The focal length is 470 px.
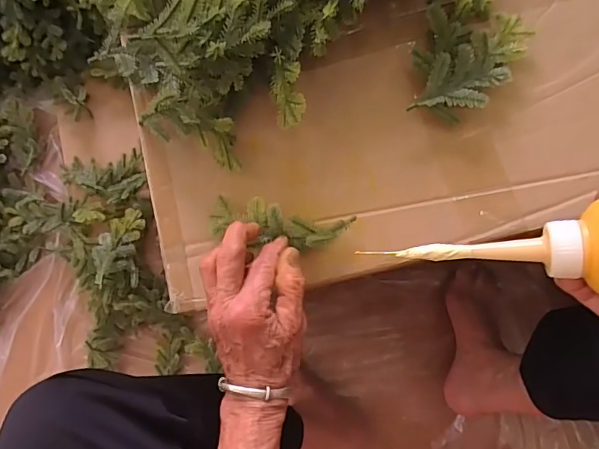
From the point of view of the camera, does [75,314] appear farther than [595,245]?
Yes

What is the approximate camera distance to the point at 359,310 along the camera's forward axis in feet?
2.288

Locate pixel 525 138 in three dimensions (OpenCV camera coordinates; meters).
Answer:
(0.198, -0.075, 0.421)

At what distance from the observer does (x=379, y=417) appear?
68.6 cm

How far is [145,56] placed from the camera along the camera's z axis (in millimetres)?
427

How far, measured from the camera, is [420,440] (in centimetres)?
67.4

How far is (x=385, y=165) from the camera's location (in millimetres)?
419

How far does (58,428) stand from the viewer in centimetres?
33.3

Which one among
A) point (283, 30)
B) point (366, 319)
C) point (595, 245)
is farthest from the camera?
point (366, 319)

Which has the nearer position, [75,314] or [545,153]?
[545,153]

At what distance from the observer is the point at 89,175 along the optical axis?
2.301 ft

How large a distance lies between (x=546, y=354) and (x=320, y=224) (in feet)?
0.996

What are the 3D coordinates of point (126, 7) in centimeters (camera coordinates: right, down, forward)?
(-15.2, -19.0, 40.0)

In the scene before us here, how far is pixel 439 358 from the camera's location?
0.680m

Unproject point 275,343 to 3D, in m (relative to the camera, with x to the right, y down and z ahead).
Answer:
(-0.017, 0.085, 0.334)

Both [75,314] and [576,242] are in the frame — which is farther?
[75,314]

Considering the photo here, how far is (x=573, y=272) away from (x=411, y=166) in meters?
0.196

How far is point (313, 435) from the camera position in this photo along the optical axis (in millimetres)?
626

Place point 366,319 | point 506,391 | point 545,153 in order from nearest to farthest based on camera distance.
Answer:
point 545,153 < point 506,391 < point 366,319

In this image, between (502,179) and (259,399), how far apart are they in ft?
0.897

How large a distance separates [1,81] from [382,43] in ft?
2.123

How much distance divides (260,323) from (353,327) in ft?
1.285

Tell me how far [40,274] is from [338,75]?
0.579m
